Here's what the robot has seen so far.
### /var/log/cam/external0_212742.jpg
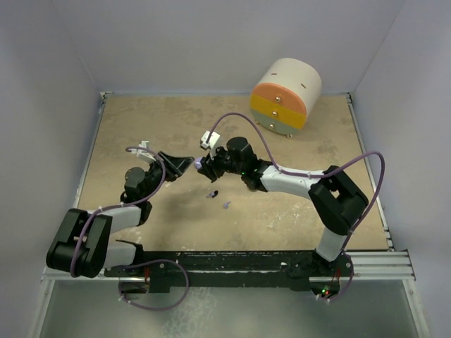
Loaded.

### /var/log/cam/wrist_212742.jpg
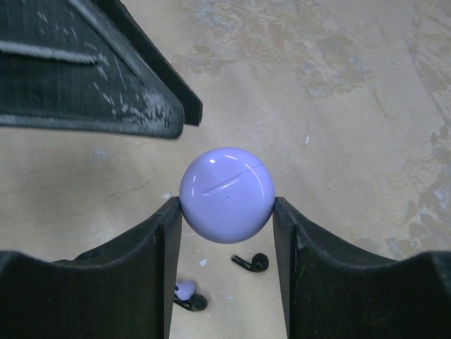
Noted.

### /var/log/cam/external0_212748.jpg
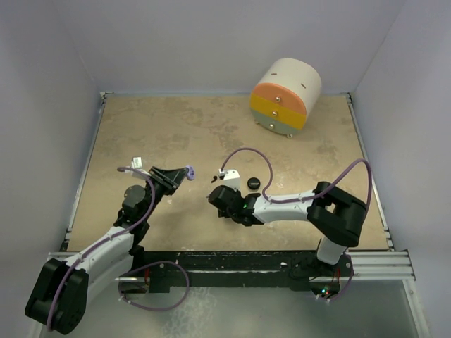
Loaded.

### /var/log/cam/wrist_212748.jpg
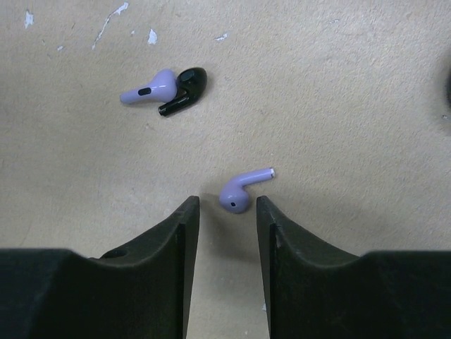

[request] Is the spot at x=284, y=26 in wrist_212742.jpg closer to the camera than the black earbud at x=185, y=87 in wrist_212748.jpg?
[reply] no
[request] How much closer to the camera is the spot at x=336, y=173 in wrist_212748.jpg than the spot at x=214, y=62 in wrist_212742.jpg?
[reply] 164 millimeters
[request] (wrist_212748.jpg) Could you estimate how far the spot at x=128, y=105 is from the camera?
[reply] about 152 millimeters
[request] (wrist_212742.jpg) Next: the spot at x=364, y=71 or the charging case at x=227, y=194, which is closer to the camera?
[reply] the charging case at x=227, y=194
